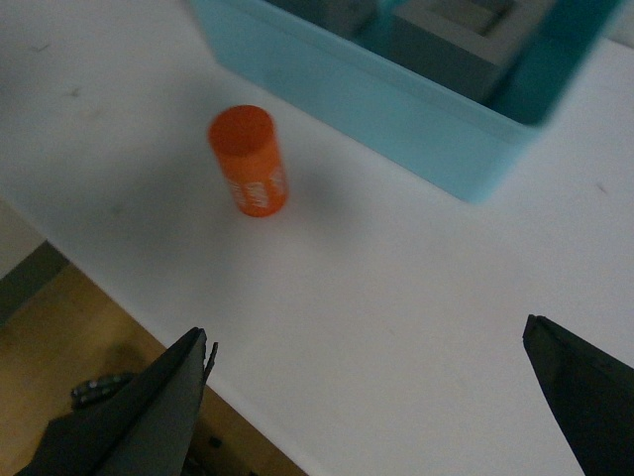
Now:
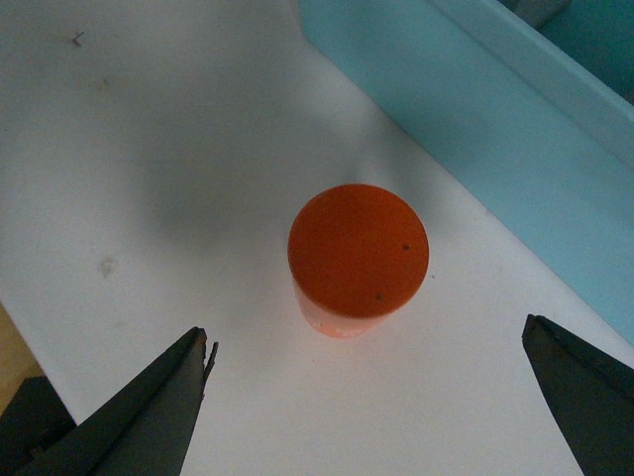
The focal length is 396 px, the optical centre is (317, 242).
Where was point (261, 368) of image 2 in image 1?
[218, 243]
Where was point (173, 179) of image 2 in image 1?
[148, 155]
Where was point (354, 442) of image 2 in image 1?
[280, 270]
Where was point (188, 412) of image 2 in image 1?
on the gripper
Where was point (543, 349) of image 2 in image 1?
on the gripper
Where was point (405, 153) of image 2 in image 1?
[289, 112]
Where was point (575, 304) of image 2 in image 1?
[403, 173]
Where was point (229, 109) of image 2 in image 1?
[176, 110]
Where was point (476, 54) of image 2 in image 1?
[290, 37]
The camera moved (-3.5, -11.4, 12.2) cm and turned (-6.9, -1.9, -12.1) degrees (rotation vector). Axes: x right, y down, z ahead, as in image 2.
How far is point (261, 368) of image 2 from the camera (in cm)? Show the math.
In image 1: (218, 243)
Lens distortion: small
With the camera's turn undone = (218, 243) rotated by (6.9, 1.9, 12.1) degrees = (238, 176)
Parallax in y = 176 - 368 = -192 px
Pixels from centre = 176 - 242 = -66 px
Depth = (focal length * move down - pixels from centre * move ahead) / parallax = (396 * (-11.4) - (-66) * 12.2) / (-192) = (-4514.4 - (-805.2)) / (-192) = -3709.2 / (-192) = 19.3 cm
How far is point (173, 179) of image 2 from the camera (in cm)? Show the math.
In image 1: (148, 155)
Lens distortion: small
With the camera's turn undone = (148, 155) rotated by (6.9, 1.9, 12.1) degrees = (184, 72)
Parallax in y = 72 - 179 = -107 px
Pixels from centre = 72 - 242 = -170 px
Depth = (focal length * move down - pixels from centre * move ahead) / parallax = (396 * (-11.4) - (-170) * 12.2) / (-107) = (-4514.4 - (-2074)) / (-107) = -2440.4 / (-107) = 22.8 cm
